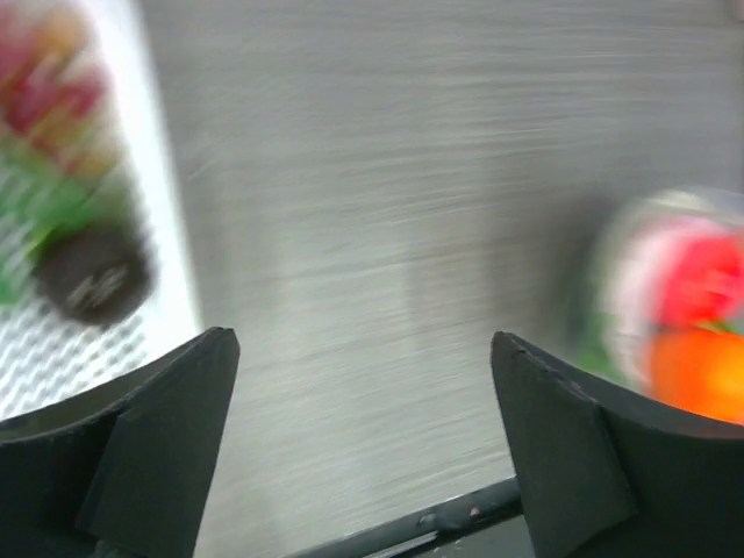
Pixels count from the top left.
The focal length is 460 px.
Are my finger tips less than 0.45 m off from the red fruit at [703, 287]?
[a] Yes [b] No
a
